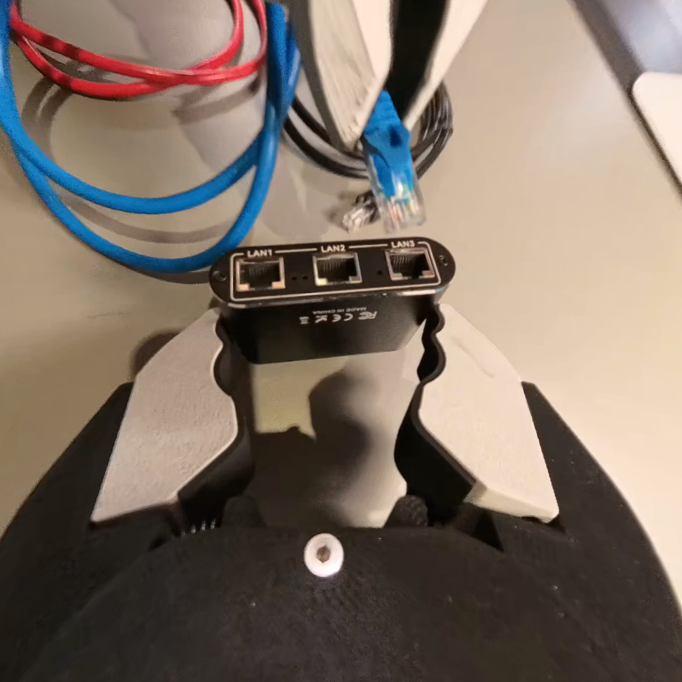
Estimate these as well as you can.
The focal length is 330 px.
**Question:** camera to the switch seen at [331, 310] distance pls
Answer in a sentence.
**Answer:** Seen from the camera, the switch seen at [331, 310] lies at a depth of 10.4 cm.

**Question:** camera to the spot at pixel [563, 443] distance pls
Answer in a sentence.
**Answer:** Seen from the camera, the spot at pixel [563, 443] lies at a depth of 7.4 cm.

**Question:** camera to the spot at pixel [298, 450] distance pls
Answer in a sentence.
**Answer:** Seen from the camera, the spot at pixel [298, 450] lies at a depth of 14.5 cm.

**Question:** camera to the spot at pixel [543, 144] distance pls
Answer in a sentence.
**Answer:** Seen from the camera, the spot at pixel [543, 144] lies at a depth of 24.0 cm.

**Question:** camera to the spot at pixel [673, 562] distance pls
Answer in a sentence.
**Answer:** Seen from the camera, the spot at pixel [673, 562] lies at a depth of 17.8 cm.

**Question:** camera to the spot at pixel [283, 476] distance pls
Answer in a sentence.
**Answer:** Seen from the camera, the spot at pixel [283, 476] lies at a depth of 14.1 cm.

